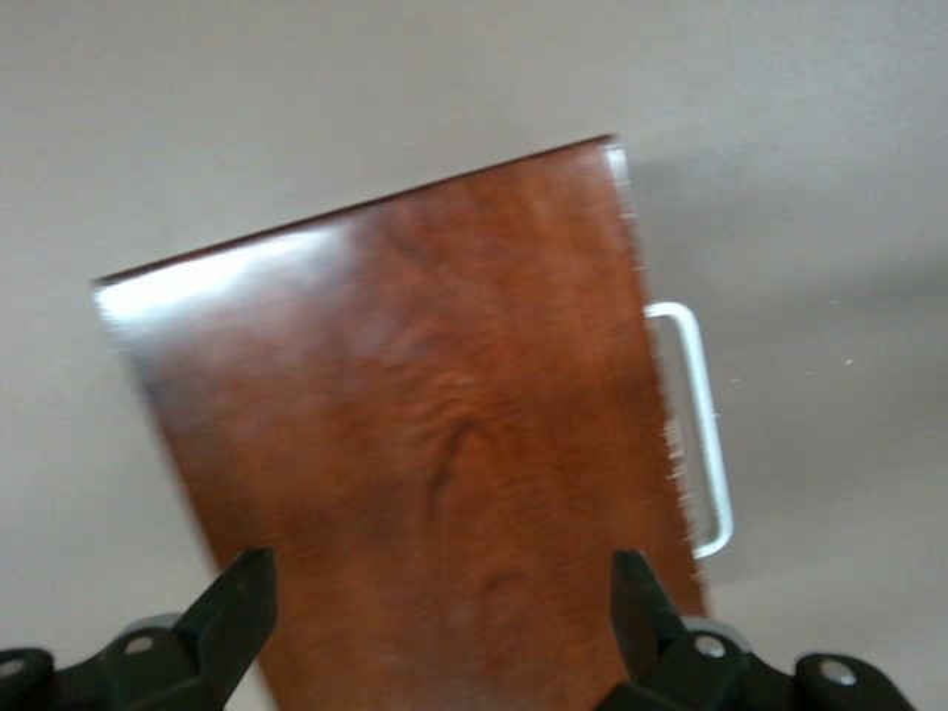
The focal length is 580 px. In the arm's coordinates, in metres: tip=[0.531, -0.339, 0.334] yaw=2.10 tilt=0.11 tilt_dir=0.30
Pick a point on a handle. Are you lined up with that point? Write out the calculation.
Handle: at (679, 314)
Where the gripper would land: (464, 435)
Gap right in the picture ~ 0.171 m
Gap up in the picture ~ 0.033 m
Picture right, in the arm's axes = (cos(yaw), sin(yaw)) = (cos(2.10), sin(2.10)) = (-0.505, 0.863)
Picture up, in the arm's axes = (-sin(yaw), cos(yaw)) = (-0.863, -0.505)
Move = gap right * picture right + gap up * picture up = 0.171 * (-0.505, 0.863) + 0.033 * (-0.863, -0.505) = (-0.115, 0.131) m
Goal = tip + move = (0.531, -0.339) + (-0.115, 0.131) = (0.416, -0.208) m
Distance to move = sqrt((-0.115)**2 + 0.131**2) = 0.174 m
Lined up (within 0.02 m)? 0.174 >= 0.02, so no
